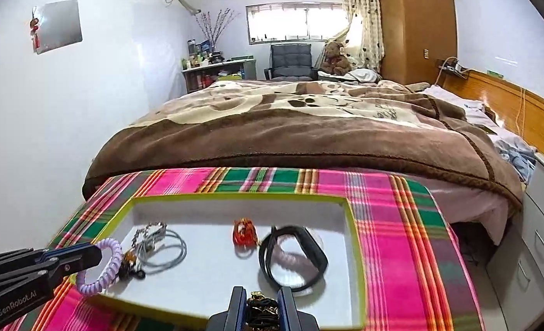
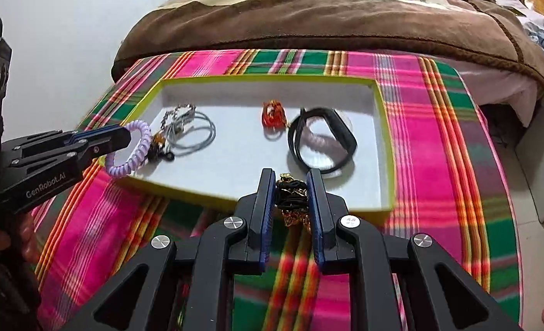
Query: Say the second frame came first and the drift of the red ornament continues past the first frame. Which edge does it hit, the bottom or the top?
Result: the bottom
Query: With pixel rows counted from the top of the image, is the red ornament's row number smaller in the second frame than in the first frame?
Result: yes
